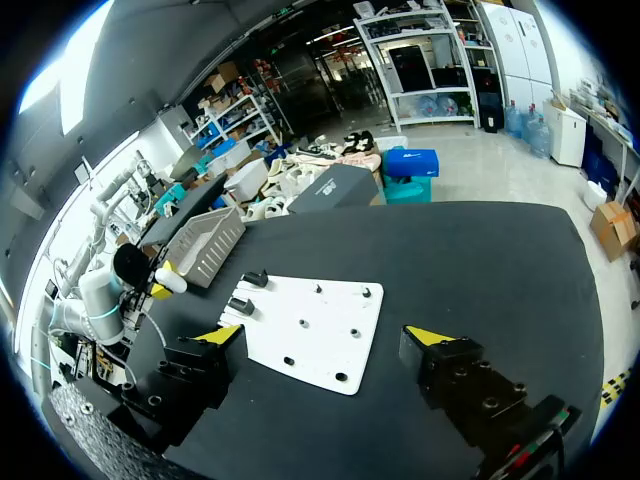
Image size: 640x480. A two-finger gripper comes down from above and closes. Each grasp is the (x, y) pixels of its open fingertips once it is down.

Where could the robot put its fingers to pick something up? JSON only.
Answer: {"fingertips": [[231, 309], [261, 308]]}

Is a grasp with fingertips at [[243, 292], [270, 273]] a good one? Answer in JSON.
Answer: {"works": true}

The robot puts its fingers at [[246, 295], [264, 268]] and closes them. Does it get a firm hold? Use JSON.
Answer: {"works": true}

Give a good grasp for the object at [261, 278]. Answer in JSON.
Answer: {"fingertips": [[244, 283], [274, 283]]}

